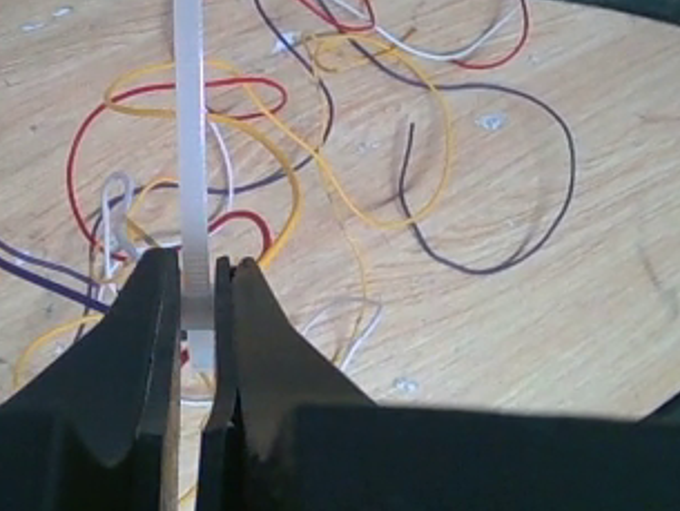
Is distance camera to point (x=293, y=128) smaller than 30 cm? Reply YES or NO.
NO
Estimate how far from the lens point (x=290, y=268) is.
40.1 cm
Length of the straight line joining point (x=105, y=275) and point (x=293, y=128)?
11.3 cm
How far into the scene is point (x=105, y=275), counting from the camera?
36.5 cm
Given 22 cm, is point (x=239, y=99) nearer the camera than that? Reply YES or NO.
NO
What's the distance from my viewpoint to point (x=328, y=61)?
42.2 cm
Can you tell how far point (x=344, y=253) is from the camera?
41.4 cm
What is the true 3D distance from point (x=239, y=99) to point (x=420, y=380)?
15.5 cm
